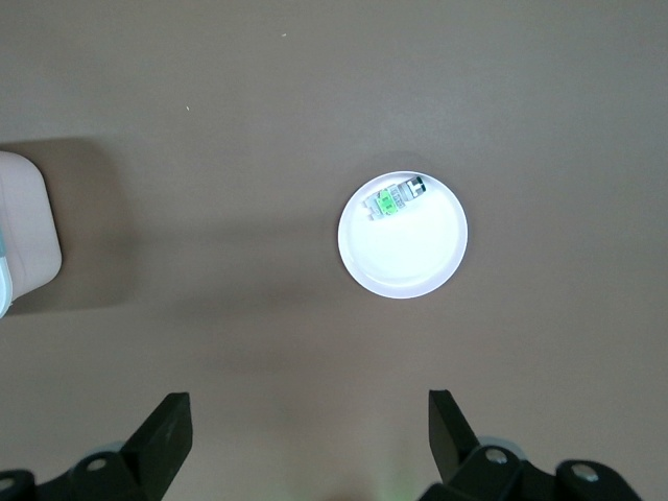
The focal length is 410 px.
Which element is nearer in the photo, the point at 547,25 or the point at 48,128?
the point at 547,25

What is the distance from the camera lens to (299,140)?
22.38 inches

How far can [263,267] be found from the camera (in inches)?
23.98

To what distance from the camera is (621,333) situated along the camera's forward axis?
24.20 inches

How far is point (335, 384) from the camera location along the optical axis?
0.646 metres

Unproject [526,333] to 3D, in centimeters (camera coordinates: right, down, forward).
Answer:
(29.3, 12.5, 61.9)

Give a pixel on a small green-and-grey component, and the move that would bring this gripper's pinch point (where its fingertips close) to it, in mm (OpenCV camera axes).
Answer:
(394, 197), offset (90, -134, 389)

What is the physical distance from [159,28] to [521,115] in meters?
0.508

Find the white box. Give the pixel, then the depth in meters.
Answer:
[25, 236], 0.523 meters

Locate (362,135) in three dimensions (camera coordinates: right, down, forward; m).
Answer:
(0.037, -0.164, 0.565)

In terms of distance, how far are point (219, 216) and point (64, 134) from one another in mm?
250

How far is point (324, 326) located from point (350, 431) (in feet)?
0.623

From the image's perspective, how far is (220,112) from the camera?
0.563 metres

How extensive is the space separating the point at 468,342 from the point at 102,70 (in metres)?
0.663

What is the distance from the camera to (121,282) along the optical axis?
61.9 cm

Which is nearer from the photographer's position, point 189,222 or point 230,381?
point 189,222

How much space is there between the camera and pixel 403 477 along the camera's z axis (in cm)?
68.0

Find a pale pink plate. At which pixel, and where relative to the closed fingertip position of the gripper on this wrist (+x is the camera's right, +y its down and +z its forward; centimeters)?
(407, 260), offset (11.6, -4.8, 43.5)

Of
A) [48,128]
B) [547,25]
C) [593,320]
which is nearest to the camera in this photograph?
[547,25]

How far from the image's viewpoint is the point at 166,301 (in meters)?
0.624
